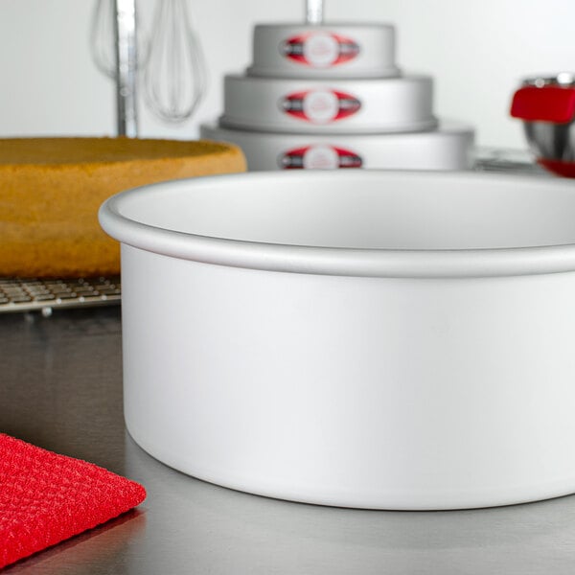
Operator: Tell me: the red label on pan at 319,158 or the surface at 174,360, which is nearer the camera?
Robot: The surface at 174,360 is closest.
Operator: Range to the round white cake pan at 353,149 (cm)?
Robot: The round white cake pan at 353,149 sits about 178.8 centimetres away.
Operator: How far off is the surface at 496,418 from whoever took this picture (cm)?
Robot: It's roughly 99.4 centimetres from the lens.
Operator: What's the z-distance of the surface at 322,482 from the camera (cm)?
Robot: About 100.3 centimetres.
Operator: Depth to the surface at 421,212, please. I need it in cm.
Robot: Around 121.0 centimetres.
